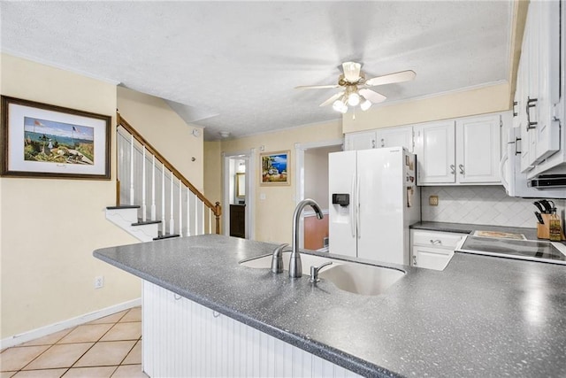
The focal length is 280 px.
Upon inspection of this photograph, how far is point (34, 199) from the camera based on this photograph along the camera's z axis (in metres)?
2.27

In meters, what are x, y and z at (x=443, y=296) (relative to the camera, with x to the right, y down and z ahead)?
(0.54, 0.36, 0.95)

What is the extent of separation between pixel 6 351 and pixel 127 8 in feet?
8.50

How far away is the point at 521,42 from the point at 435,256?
6.29 ft

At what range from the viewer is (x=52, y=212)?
7.75 ft

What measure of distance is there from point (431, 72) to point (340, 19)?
1.22m

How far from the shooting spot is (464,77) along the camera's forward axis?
2594 millimetres

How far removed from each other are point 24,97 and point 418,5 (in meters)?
2.90

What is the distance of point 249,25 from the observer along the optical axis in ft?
5.88

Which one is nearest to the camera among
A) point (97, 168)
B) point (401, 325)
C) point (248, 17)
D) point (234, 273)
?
point (401, 325)

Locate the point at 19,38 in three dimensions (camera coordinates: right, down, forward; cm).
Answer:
(-185, -105, 197)

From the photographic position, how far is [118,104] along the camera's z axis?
11.0ft

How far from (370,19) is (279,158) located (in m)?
3.19

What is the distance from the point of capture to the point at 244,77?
2615mm

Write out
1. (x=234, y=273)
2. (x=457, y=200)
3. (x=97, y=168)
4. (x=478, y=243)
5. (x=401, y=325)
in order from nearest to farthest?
1. (x=401, y=325)
2. (x=234, y=273)
3. (x=478, y=243)
4. (x=97, y=168)
5. (x=457, y=200)

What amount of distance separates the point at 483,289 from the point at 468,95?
2527 millimetres

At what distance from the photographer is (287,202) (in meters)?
4.76

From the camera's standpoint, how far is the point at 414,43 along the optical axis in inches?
79.0

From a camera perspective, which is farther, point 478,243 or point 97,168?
point 97,168

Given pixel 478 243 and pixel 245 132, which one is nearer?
pixel 478 243

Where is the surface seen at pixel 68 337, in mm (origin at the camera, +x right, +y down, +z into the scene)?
(-1756, 1216, 2307)

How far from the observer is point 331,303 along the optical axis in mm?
889

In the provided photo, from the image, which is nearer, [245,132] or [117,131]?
[117,131]
